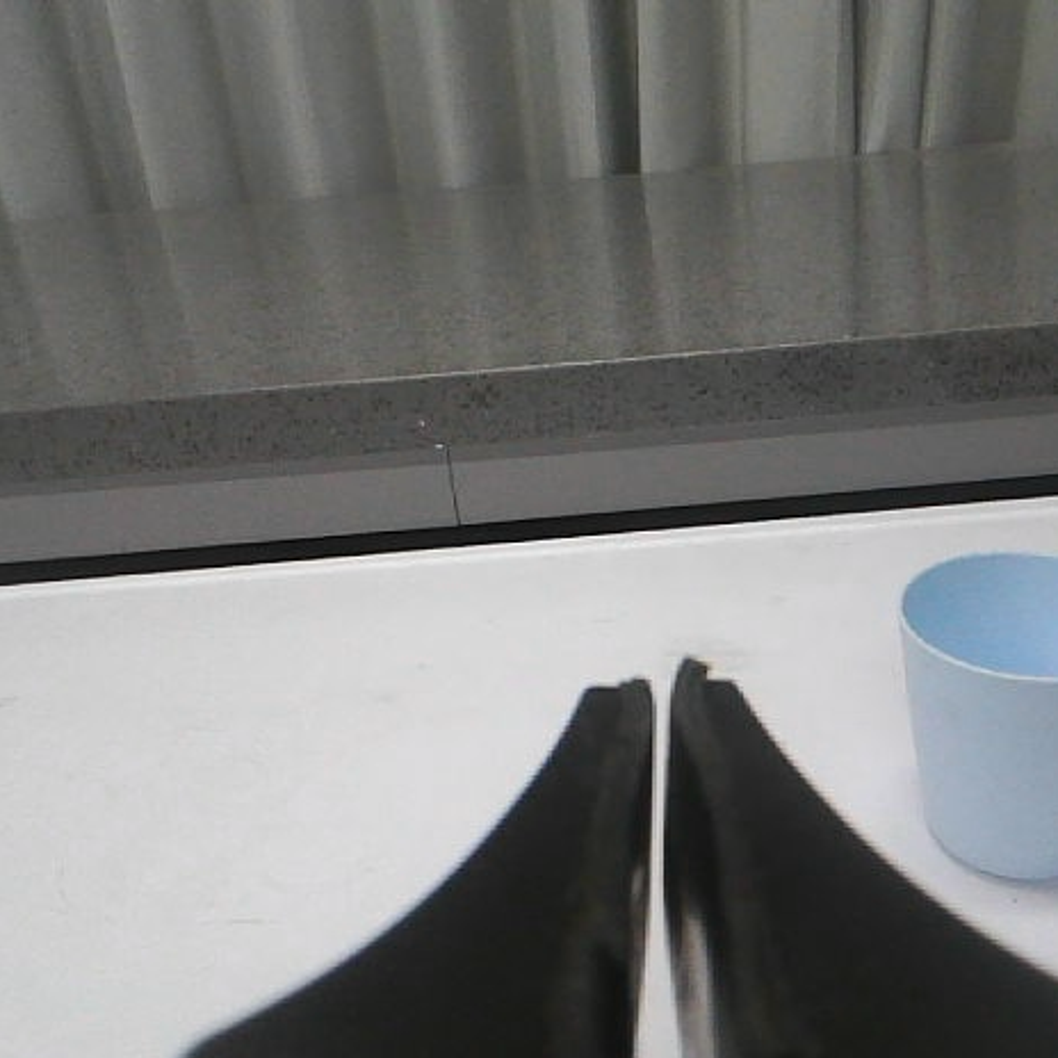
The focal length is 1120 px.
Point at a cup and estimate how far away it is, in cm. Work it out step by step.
Position in the image: (1029, 648)
Edges: (1030, 555), (1030, 879)
Apparent size = 879 - 555 = 324 px
Physical size ≈ 10.3 cm
Depth = focal length · physical size / apparent size = 1120 · 10.3 / 324 = 35.6 cm
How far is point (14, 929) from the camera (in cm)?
36.6
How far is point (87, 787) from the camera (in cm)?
43.2
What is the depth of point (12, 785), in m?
0.437
